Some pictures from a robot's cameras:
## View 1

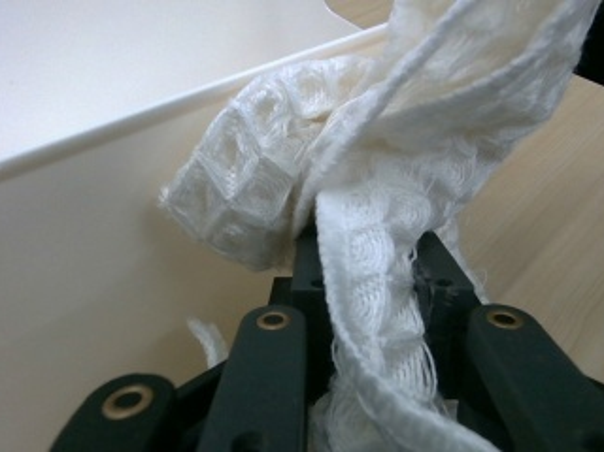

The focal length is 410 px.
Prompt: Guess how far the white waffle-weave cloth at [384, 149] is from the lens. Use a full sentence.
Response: Along the camera's viewing axis, the white waffle-weave cloth at [384, 149] is 3.6 inches out.

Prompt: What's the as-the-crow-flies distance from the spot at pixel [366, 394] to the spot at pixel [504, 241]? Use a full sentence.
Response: The vector from the spot at pixel [366, 394] to the spot at pixel [504, 241] has a length of 8.0 inches.

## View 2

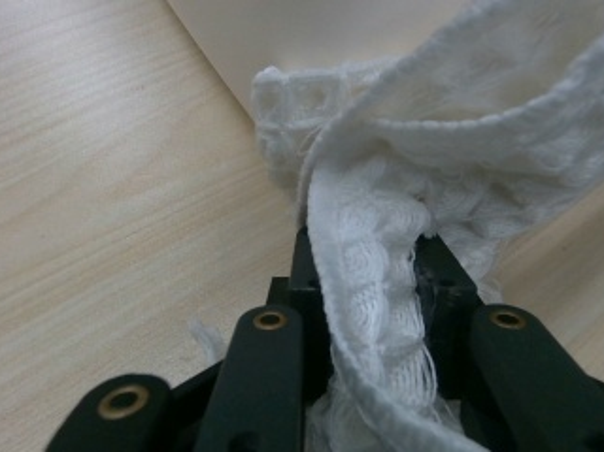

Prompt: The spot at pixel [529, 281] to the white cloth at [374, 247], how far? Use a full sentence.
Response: The straight-line distance between the spot at pixel [529, 281] and the white cloth at [374, 247] is 3.1 inches.

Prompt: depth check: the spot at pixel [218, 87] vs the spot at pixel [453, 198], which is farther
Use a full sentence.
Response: In this photo, of the spot at pixel [218, 87] and the spot at pixel [453, 198], the more distant one is the spot at pixel [218, 87].

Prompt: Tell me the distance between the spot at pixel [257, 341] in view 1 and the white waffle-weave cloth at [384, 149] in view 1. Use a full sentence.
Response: The spot at pixel [257, 341] in view 1 and the white waffle-weave cloth at [384, 149] in view 1 sit about 2.0 inches from each other.

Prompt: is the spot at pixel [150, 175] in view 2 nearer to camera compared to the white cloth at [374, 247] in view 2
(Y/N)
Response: N

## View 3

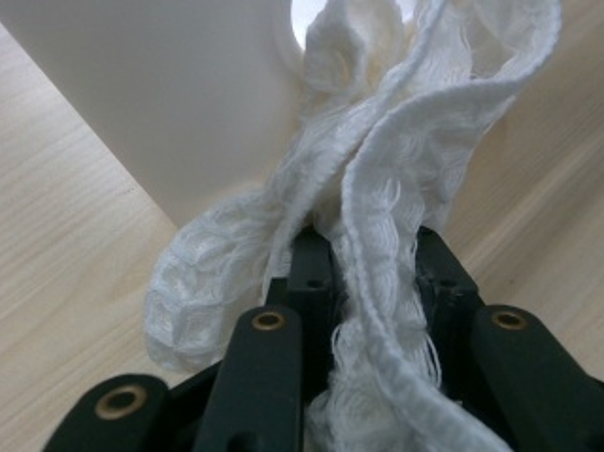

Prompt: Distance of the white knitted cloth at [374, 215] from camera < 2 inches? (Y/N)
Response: N

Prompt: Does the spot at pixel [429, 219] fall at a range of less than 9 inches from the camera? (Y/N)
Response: Y

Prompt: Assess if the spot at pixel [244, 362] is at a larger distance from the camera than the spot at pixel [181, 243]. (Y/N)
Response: N

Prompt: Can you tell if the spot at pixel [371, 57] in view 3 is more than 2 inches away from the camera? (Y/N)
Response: Y

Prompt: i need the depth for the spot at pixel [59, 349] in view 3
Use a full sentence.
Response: From the lens, the spot at pixel [59, 349] in view 3 is about 6.8 inches away.

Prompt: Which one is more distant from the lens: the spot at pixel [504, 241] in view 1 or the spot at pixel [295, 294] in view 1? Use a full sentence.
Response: Of the spot at pixel [504, 241] in view 1 and the spot at pixel [295, 294] in view 1, the more remote from the camera is the spot at pixel [504, 241] in view 1.

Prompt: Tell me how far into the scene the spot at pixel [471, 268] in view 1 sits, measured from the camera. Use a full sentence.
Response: Relative to the camera, the spot at pixel [471, 268] in view 1 sits at a depth of 8.9 inches.

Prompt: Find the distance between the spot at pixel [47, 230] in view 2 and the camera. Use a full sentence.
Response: The spot at pixel [47, 230] in view 2 is at a depth of 6.0 inches.

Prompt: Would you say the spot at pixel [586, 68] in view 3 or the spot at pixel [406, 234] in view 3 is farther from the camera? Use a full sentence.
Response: Checking the spot at pixel [586, 68] in view 3 against the spot at pixel [406, 234] in view 3, the farther from the camera turns out to be the spot at pixel [586, 68] in view 3.

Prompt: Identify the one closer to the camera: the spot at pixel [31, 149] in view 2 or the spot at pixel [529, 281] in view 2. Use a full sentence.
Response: Checking the spot at pixel [31, 149] in view 2 against the spot at pixel [529, 281] in view 2, the one with less depth is the spot at pixel [529, 281] in view 2.

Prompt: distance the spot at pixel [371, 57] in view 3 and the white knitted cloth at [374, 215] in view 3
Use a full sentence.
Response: The real-world distance between the spot at pixel [371, 57] in view 3 and the white knitted cloth at [374, 215] in view 3 is approximately 2.0 inches.

